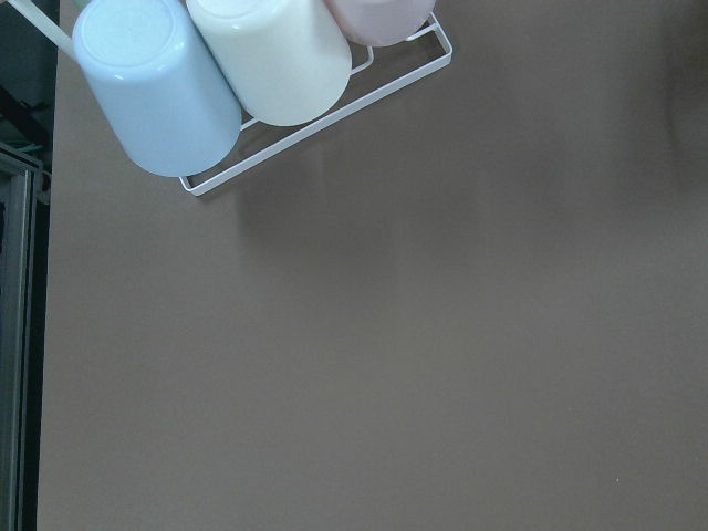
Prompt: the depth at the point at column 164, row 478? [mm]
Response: I'd say 377 mm.

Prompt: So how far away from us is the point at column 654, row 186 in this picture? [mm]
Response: Roughly 370 mm from the viewpoint.

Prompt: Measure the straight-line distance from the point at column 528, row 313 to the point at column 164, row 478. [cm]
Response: 29.0 cm

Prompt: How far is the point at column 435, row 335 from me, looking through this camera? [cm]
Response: Maybe 37.2 cm.

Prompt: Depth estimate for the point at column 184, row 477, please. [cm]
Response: Depth: 37.5 cm.

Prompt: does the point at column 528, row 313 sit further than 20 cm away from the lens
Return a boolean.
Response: True

